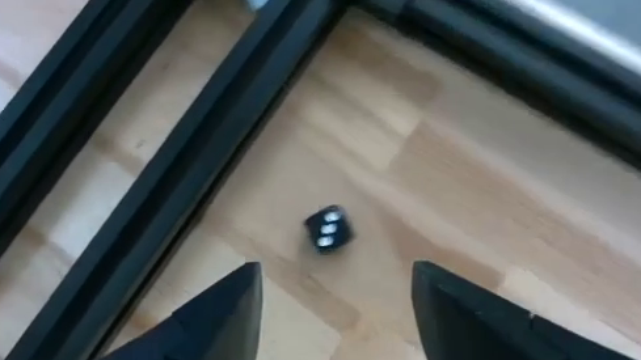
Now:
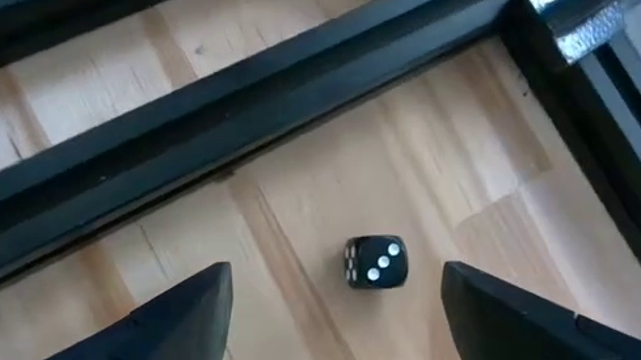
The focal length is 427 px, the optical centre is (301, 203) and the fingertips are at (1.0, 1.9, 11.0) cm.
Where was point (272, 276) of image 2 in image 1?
[265, 275]
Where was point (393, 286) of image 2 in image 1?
[346, 241]
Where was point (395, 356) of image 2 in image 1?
[379, 290]
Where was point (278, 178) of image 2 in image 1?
[241, 201]
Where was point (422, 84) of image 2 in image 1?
[311, 77]
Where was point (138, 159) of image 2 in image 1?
[132, 241]
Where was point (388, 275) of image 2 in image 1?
[339, 236]
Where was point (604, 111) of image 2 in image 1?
[451, 30]
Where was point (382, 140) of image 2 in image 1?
[299, 137]
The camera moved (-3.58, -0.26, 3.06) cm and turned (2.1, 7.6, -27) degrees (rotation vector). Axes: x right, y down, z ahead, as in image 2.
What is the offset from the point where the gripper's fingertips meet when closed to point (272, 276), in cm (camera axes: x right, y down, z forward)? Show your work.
Match in image 1: (265, 275)
Lens distortion: small
Corrected for the turn = (265, 275) rotated by (-2.1, -7.6, 27) degrees = (175, 254)
Disparity in x = 175 - 272 = -97 px
Pixels from centre = 175 - 301 = -126 px
Depth = (focal length · move right - pixels from centre · move ahead) / disparity = (427 · (-3.58) - (-126) · 3.06) / (-97) = (-1528.66 - (-385.56)) / (-97) = -1143.1 / (-97) = 11.8 cm
Right of the camera = (x - centre x) · depth / focal length = (272 - 301) · 11.8 / 427 = -0.8 cm
Down from the camera = (y - centre y) · depth / focal length = (276 - 203) · 11.8 / 427 = 2.0 cm
From the fingertips = (right, down, depth) - fingertips = (-0.8, 2.0, 11.8) - (1.0, 1.9, 11.0) = (-1.8, 0.1, 0.8) cm
Between the fingers? maybe
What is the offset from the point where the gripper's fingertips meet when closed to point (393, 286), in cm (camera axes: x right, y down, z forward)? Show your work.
Match in image 1: (346, 241)
Lens distortion: small
Corrected for the turn = (346, 241) rotated by (-2.1, -7.6, 27) degrees = (266, 259)
Disparity in x = 266 - 393 = -127 px
Pixels from centre = 266 - 301 = -35 px
Depth = (focal length · move right - pixels from centre · move ahead) / disparity = (427 · (-3.58) - (-35) · 3.06) / (-127) = (-1528.66 - (-107.1)) / (-127) = -1421.56 / (-127) = 11.2 cm
Right of the camera = (x - centre x) · depth / focal length = (393 - 301) · 11.2 / 427 = 2.4 cm
Down from the camera = (y - centre y) · depth / focal length = (286 - 203) · 11.2 / 427 = 2.2 cm
From the fingertips = (right, down, depth) - fingertips = (2.4, 2.2, 11.2) - (1.0, 1.9, 11.0) = (1.4, 0.3, 0.2) cm
Between the fingers? yes
